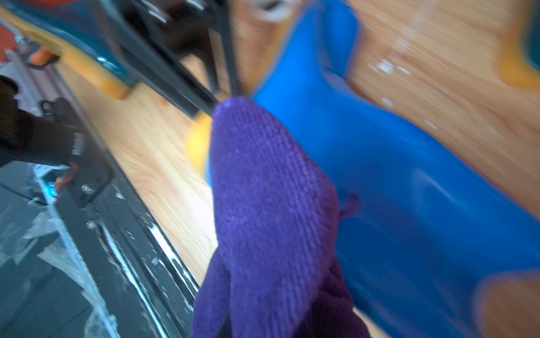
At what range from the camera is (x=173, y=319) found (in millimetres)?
235

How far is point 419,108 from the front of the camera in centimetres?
22.1

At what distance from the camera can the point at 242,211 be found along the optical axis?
0.063m

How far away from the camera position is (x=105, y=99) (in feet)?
1.071

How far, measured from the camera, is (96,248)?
0.271 meters

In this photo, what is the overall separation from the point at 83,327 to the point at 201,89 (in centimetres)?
34.6

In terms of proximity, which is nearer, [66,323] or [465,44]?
[465,44]

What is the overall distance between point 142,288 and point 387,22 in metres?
0.458

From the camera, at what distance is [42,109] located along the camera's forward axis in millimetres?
316

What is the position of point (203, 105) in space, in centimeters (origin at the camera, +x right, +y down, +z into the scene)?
(-3.9, -3.6, 11.9)

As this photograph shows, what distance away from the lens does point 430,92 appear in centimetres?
22.2

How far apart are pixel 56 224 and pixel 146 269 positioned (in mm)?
173

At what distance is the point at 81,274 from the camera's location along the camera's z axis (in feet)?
0.879

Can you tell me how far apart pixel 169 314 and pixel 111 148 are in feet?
0.805

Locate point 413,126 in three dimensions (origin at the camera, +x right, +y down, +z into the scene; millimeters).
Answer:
(159, -42, 204)

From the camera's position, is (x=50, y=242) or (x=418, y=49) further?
(x=50, y=242)

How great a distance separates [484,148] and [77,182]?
531 millimetres

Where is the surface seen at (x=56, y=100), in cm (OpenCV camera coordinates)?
(-36.9, -10.8, 33.1)

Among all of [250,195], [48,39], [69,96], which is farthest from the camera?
[69,96]

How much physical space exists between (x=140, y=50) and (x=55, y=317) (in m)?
0.375

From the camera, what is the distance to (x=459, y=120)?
21.0 cm

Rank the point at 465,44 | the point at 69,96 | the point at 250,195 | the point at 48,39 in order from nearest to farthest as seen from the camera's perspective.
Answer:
the point at 250,195 < the point at 465,44 < the point at 48,39 < the point at 69,96

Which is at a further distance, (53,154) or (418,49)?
(53,154)
